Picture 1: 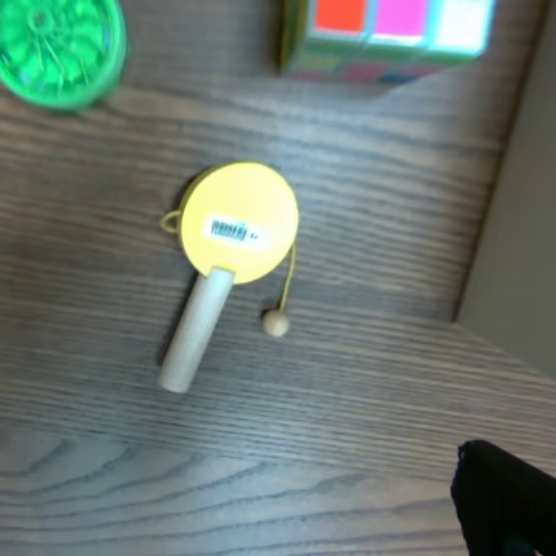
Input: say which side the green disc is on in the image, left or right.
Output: left
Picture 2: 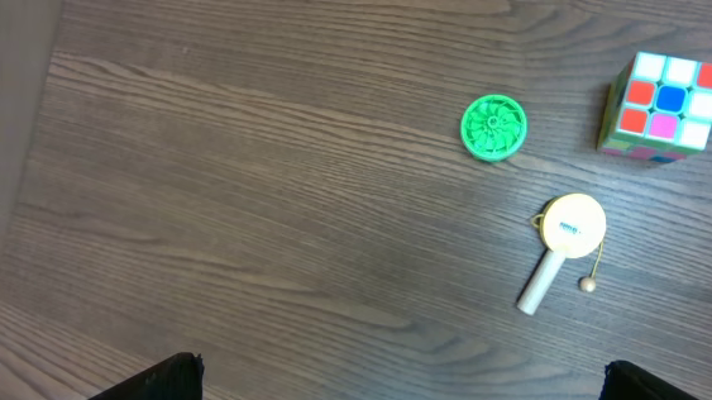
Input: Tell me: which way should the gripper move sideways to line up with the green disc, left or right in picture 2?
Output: right
